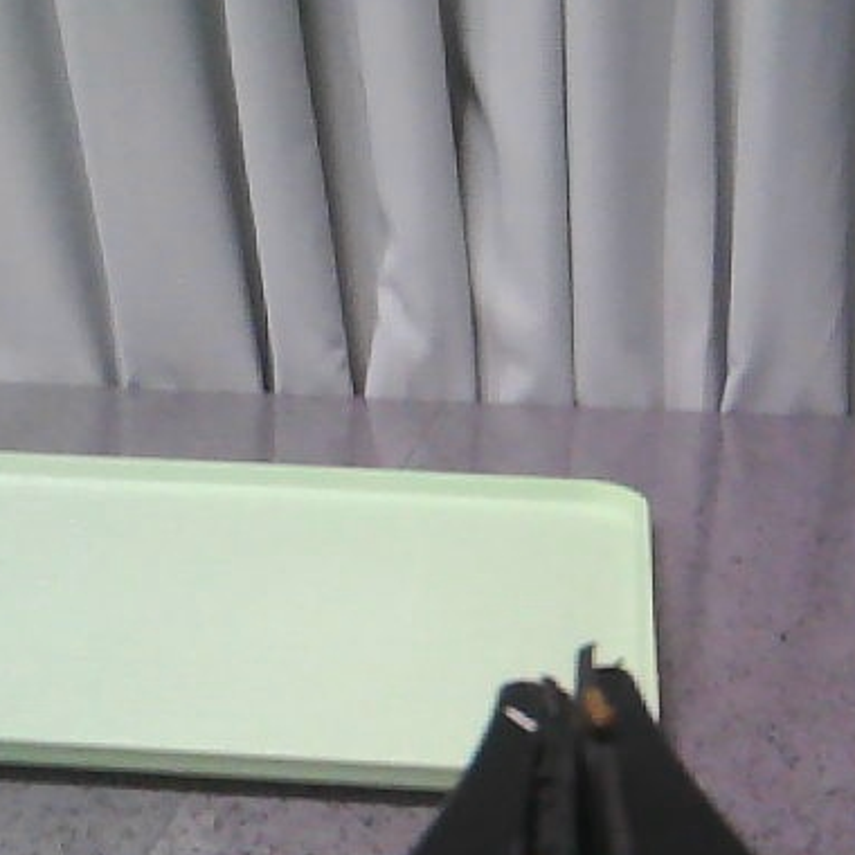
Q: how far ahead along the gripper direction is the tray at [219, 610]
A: 27.6 centimetres
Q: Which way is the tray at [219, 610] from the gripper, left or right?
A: left
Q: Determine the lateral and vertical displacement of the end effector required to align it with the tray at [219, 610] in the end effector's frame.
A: left 13.0 centimetres; down 13.2 centimetres
